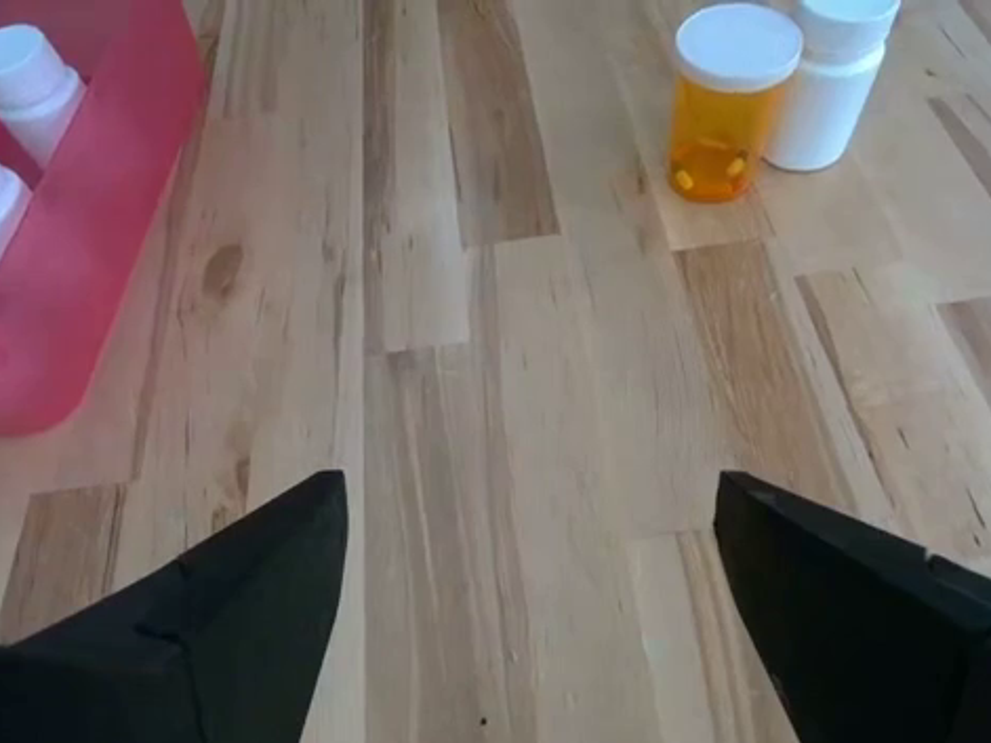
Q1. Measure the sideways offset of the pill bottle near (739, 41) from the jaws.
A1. The left/right displacement of the pill bottle near (739, 41) relative to the tool tip is 88 mm right.

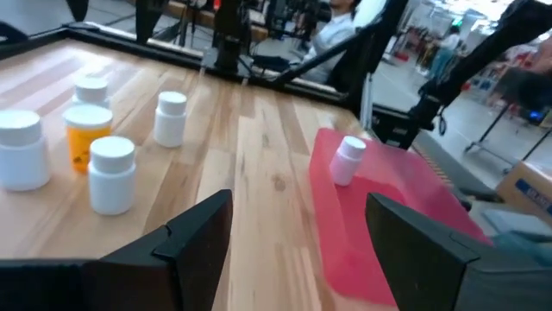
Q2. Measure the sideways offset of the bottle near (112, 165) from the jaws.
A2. The left/right displacement of the bottle near (112, 165) relative to the tool tip is 160 mm left.

